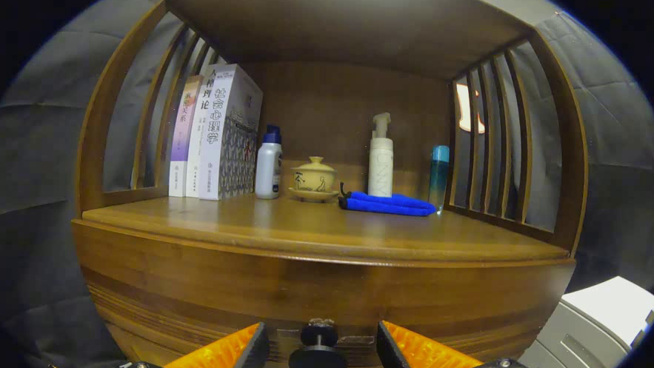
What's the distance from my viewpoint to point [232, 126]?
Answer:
About 352 millimetres
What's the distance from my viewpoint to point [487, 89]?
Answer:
About 344 millimetres
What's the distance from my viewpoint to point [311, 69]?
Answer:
About 501 millimetres
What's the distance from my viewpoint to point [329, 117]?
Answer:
About 502 millimetres
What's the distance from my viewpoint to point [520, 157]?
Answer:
About 270 millimetres
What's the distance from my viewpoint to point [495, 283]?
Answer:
About 145 millimetres
